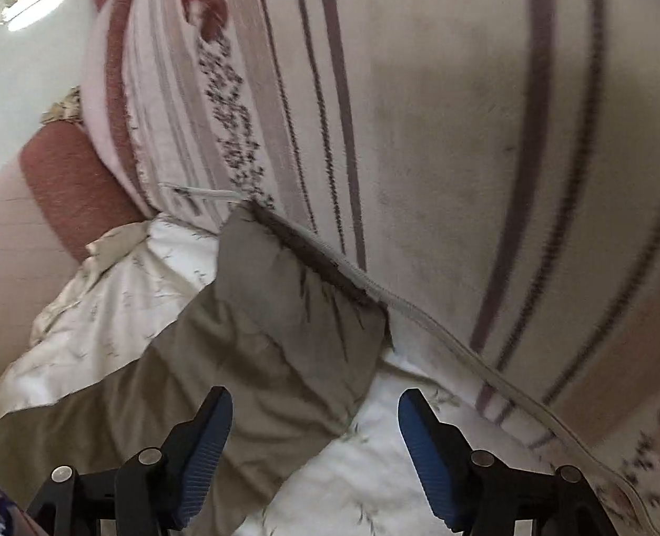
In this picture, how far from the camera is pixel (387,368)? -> Close to 0.164m.
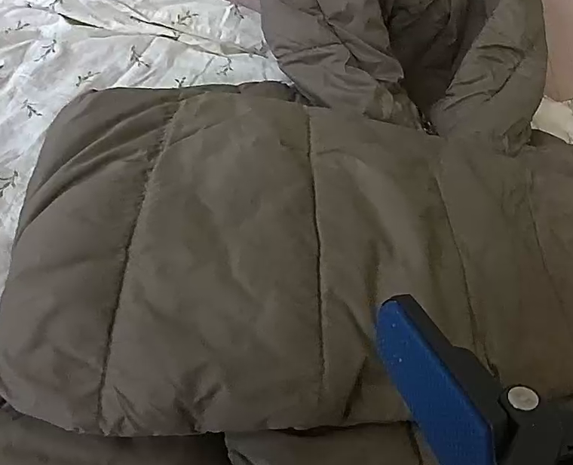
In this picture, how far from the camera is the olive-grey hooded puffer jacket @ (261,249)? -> Close to 0.175m.
